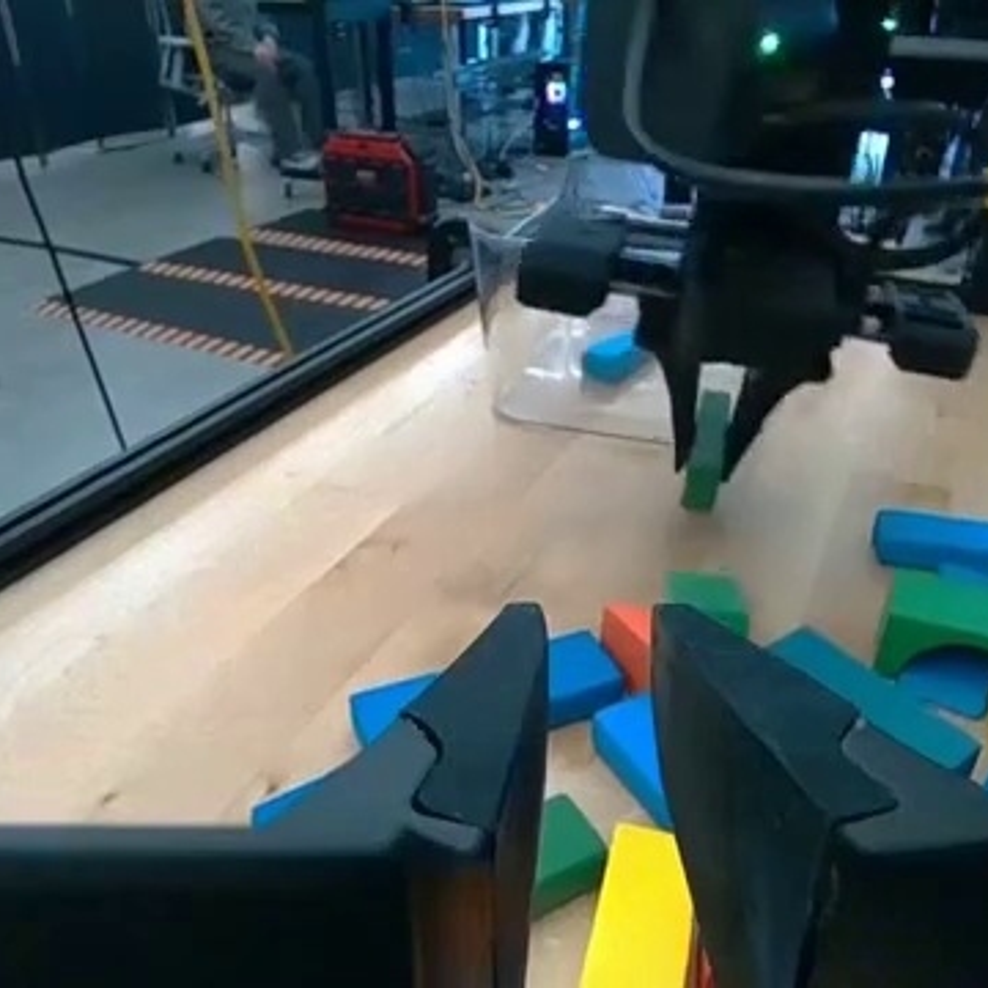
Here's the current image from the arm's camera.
Query: From the camera's view, which way should the gripper move to reach the green block at pixel <942, 613>: right or left?
Result: right
Query: Moving sideways at a steady speed, the green block at pixel <942, 613> would exit the picture quickest by heading which way, right or left?
Result: right
